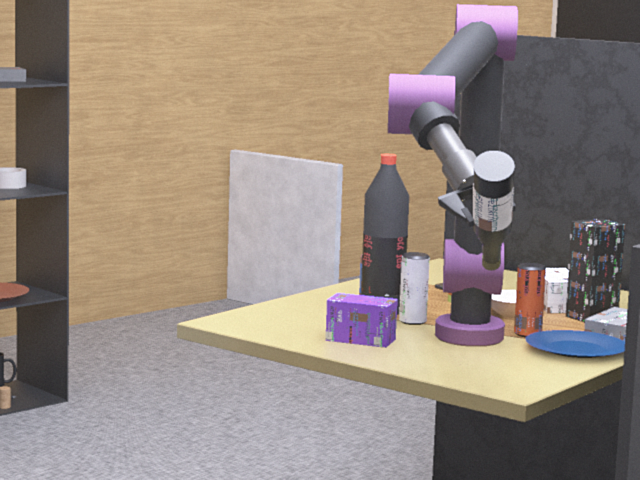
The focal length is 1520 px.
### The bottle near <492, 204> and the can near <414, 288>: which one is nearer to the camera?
The bottle.

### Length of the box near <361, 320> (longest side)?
0.4 feet.

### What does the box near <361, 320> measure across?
0.3 feet.

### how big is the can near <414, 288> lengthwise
0.5 feet.

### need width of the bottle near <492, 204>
0.2 feet.

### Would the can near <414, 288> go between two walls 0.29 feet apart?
Yes.

